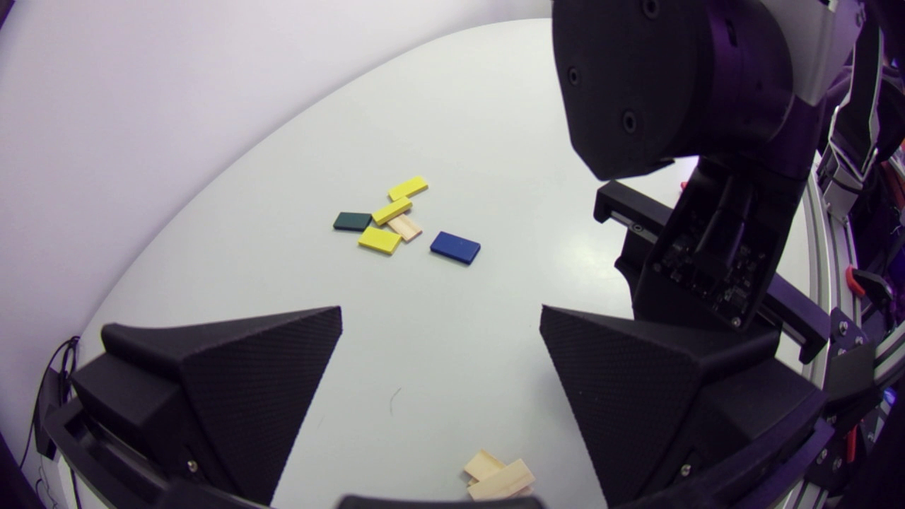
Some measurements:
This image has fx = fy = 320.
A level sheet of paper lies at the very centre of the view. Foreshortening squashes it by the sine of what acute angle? ~53°
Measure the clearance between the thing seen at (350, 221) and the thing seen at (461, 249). ~7.9 cm
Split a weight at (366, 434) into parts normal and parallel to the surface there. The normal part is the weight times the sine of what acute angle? ~90°
